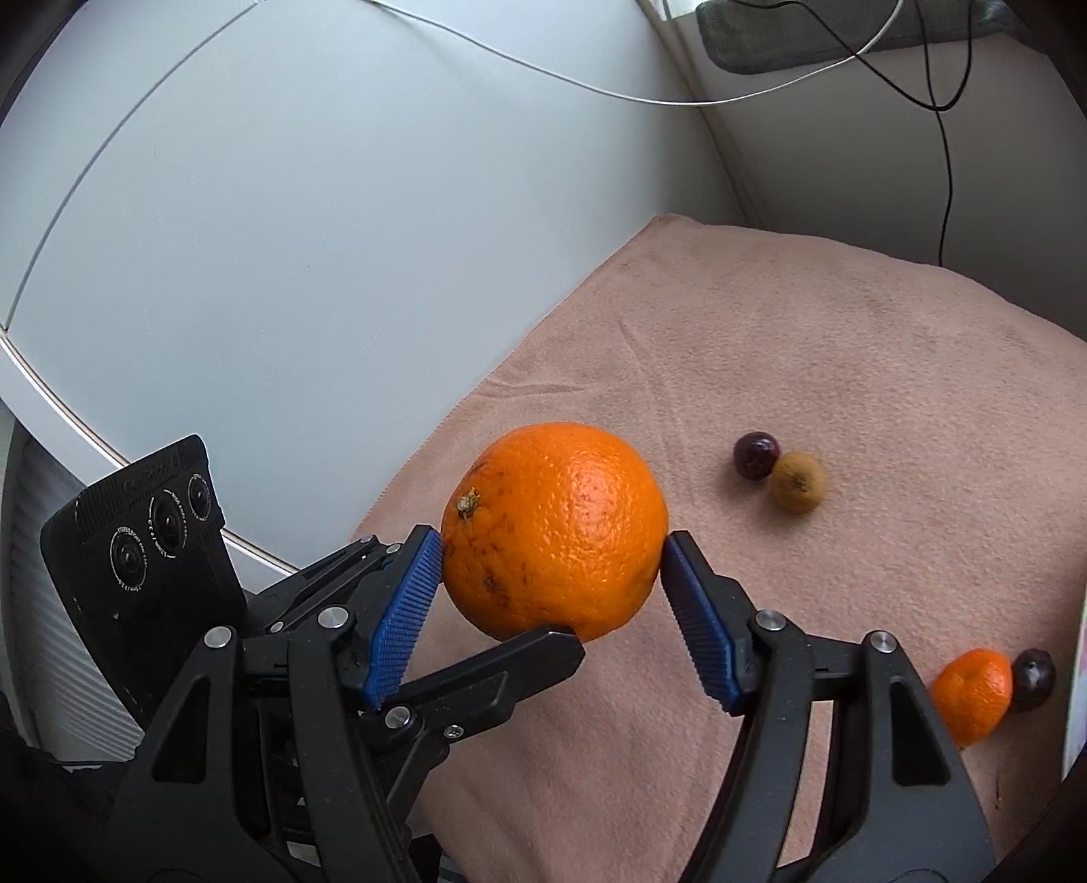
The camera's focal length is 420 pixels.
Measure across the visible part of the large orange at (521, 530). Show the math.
True span ≈ 6.4 cm
Edge pixels: (441, 529), (666, 533)
Apparent span = sqrt((666 - 441)^2 + (533 - 529)^2) = 225 px
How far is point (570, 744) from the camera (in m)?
0.148
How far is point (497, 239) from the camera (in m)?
0.304
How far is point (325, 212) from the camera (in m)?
0.226
